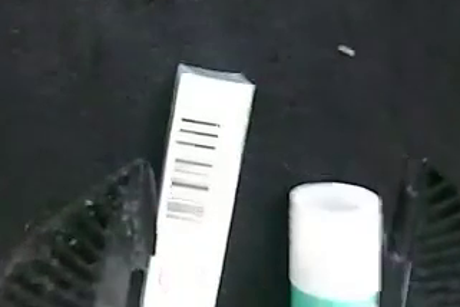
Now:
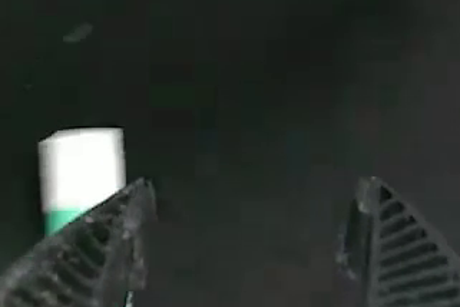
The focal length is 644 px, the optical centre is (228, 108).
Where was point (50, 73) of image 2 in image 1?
[304, 113]
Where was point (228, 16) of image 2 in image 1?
out of view
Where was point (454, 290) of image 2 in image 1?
on the gripper
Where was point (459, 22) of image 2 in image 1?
out of view
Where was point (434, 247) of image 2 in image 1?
on the gripper
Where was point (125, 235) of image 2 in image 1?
on the gripper
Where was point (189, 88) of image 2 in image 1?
out of view
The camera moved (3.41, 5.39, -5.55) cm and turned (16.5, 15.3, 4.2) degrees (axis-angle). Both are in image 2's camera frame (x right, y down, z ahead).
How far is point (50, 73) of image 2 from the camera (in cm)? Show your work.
In image 1: (304, 113)
Lens distortion: small
Without the rotation = (304, 113) rotated by (-16.5, -15.3, -4.2) degrees = (137, 306)
Parallax in y = 306 − 73 = 233 px
Pixels from centre = 306 − 108 = 198 px
Depth = (focal length × move down − pixels from centre × move ahead) ÷ parallax = (644 × 5.39 − 198 × (-5.55)) ÷ 233 = (3471.16 − (-1098.9)) ÷ 233 = 4570.06 ÷ 233 = 19.6 cm
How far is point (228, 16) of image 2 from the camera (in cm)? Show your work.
In image 1: out of view, so can't triangulate
Estimated depth ≈ 22.1 cm
